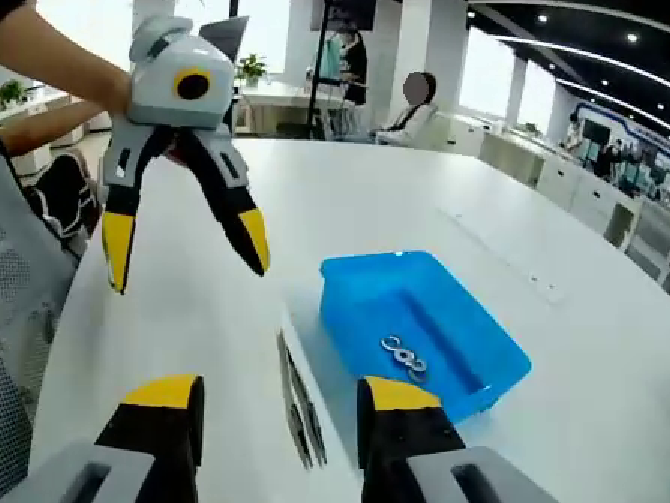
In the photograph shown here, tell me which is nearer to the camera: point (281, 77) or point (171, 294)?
point (171, 294)

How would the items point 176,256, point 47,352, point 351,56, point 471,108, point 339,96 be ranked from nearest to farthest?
point 47,352
point 176,256
point 351,56
point 339,96
point 471,108

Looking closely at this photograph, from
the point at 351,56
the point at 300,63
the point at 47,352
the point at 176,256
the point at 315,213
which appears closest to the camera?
the point at 47,352

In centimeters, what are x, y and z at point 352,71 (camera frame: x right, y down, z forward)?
(18.1, -137.2, 214.7)

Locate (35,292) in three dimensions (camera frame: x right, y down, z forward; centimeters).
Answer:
(-29.4, 4.7, 20.8)

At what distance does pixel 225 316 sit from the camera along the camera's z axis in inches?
10.54

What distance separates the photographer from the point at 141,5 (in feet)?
8.643

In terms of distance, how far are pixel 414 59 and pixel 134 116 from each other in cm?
450.5

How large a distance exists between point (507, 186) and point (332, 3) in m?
1.621

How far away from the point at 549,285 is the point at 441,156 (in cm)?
75.6

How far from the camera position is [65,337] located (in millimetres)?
192

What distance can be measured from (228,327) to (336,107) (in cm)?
236.0

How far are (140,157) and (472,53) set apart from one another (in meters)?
5.464

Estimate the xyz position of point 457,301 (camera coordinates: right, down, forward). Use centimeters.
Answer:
(11.7, 4.7, 28.2)

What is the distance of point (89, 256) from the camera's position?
0.937ft

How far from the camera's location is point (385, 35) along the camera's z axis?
3860 millimetres

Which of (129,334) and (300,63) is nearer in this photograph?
(129,334)

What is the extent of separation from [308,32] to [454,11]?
84.69 inches

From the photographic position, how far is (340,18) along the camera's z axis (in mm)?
1615

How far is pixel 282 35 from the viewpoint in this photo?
3.535m

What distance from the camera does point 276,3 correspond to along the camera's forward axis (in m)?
3.280

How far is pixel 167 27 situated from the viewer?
6.45 inches

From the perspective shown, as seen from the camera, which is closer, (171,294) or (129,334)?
(129,334)
